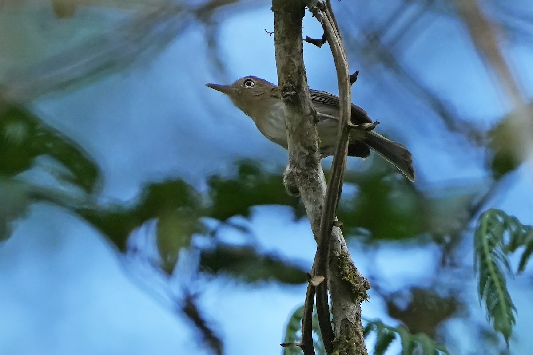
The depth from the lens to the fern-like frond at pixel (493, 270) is 428 mm.
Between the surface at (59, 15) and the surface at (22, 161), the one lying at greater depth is the surface at (22, 161).
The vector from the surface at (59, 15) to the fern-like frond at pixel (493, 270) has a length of 271 mm.
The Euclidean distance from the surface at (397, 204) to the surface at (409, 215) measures 11 mm.
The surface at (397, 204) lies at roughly 556 mm from the camera.
